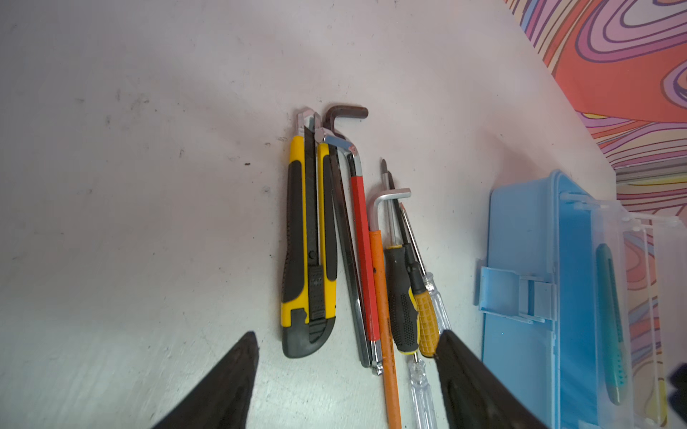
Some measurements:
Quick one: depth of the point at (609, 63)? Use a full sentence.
The camera sees the point at (609, 63) at a depth of 46.6 cm.

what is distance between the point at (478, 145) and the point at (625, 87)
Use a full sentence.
The Euclidean distance from the point at (478, 145) to the point at (625, 87) measures 47.0 cm.

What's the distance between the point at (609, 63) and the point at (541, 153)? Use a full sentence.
Going straight from the point at (609, 63) to the point at (541, 153) covers 25.3 cm.

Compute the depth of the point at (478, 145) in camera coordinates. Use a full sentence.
The point at (478, 145) sits 31.5 cm from the camera.

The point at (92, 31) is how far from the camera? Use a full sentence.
The picture puts the point at (92, 31) at a depth of 13.1 cm.

